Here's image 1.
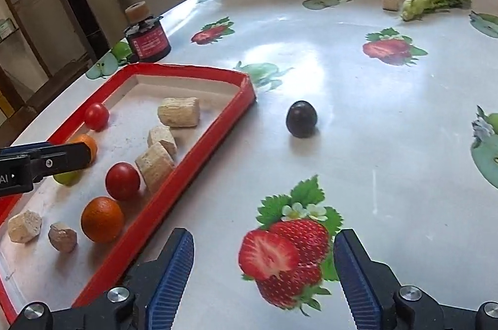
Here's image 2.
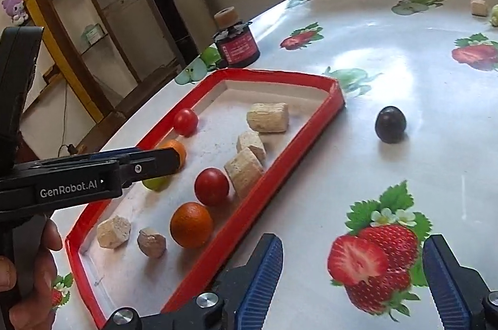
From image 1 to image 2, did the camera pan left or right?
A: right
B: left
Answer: B
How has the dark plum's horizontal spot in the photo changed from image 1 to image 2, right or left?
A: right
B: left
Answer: A
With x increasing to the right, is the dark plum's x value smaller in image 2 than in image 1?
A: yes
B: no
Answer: B
